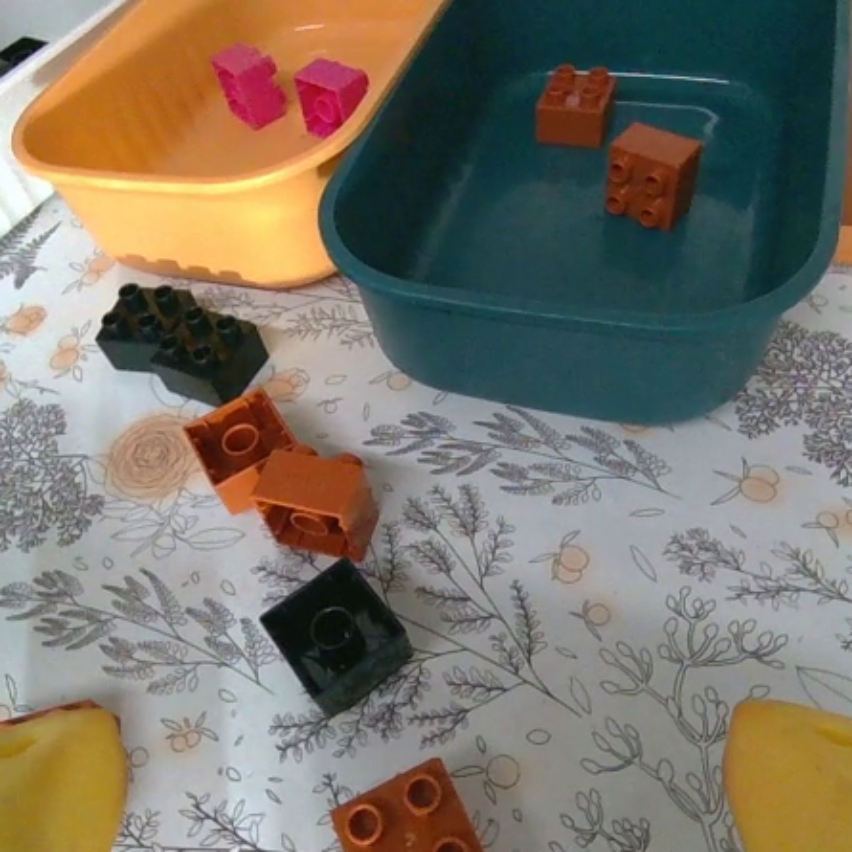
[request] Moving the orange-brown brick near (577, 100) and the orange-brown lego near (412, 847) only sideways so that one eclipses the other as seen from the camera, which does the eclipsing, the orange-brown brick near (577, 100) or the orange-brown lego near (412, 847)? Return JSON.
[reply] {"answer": "the orange-brown lego"}
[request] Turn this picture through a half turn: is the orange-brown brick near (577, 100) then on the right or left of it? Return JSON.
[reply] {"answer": "left"}
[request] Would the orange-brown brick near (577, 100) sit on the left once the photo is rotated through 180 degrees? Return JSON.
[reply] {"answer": "yes"}
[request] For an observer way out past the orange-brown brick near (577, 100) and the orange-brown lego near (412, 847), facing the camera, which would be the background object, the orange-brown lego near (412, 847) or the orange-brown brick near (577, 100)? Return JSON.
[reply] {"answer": "the orange-brown lego"}
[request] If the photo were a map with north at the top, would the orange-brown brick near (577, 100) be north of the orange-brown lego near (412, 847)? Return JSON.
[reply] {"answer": "yes"}
